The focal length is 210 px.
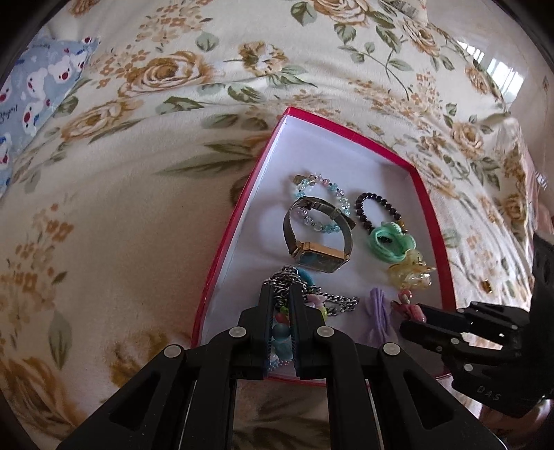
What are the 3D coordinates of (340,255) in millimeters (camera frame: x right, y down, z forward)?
(41, 13, 143)

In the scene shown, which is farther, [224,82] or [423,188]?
[224,82]

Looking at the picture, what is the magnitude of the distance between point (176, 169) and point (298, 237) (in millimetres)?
130

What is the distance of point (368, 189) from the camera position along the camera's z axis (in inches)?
9.33

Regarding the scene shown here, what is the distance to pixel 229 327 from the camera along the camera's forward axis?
119 mm

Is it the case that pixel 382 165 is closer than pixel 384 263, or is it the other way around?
pixel 384 263

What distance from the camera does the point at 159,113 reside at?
0.237m

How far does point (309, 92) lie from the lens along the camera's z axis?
13.84 inches

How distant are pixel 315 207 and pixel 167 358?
15.6cm

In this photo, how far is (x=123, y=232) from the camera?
0.138 meters

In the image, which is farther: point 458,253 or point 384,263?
point 458,253

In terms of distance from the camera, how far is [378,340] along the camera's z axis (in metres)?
0.135

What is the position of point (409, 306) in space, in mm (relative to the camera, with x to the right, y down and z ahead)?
(104, 55, 143)

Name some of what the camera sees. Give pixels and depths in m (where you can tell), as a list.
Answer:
- blue bear-print pouch (37, 90)
- green scrunchie (387, 240): 0.193 m
- pastel bead bracelet (332, 197)
- gold watch (320, 258): 0.146 m
- dark bead bracelet (377, 203)
- pink hair clip (410, 306): 0.143 m

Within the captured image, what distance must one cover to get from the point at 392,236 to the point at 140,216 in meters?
0.227

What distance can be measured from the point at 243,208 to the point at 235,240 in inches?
0.92

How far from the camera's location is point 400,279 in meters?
0.161

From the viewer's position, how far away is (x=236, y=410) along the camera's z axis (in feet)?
0.319
